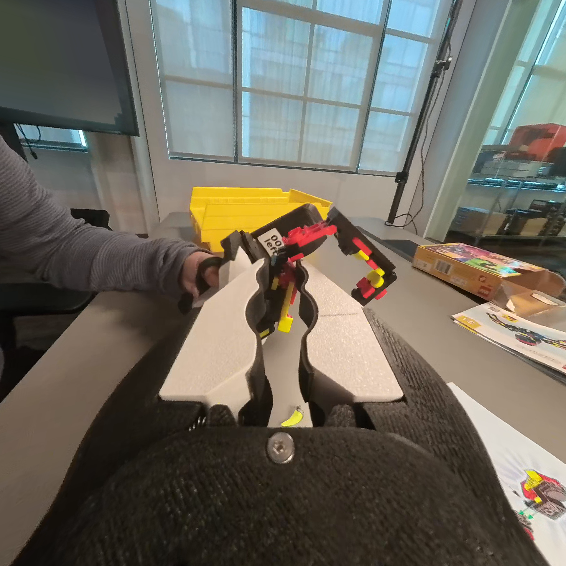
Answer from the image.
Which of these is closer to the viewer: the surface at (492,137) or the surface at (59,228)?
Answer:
the surface at (59,228)
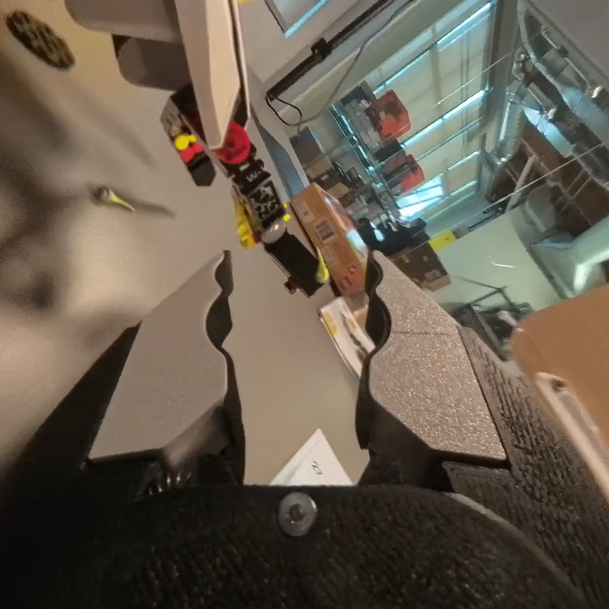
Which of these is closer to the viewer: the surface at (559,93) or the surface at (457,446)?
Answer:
the surface at (457,446)
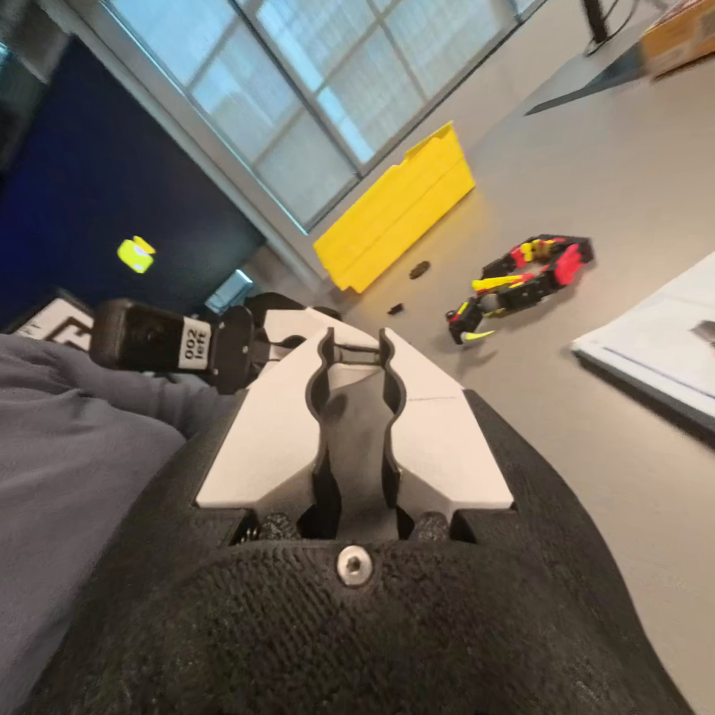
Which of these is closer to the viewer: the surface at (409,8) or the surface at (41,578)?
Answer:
the surface at (41,578)
